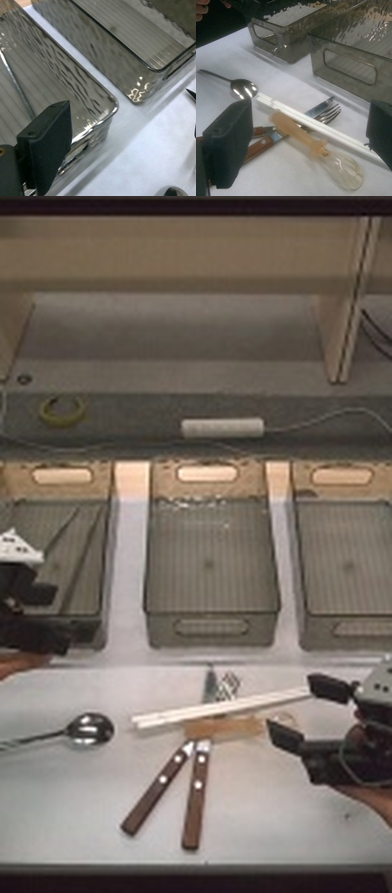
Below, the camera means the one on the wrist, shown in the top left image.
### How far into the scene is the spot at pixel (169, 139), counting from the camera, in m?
about 0.209 m

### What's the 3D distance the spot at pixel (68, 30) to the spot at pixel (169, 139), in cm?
about 20.0 cm

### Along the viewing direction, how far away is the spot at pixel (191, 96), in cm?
about 24.1 cm

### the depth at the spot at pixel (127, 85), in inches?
about 8.5 in

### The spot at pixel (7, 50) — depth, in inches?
about 10.4 in

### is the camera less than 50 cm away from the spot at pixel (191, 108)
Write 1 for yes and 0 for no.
1

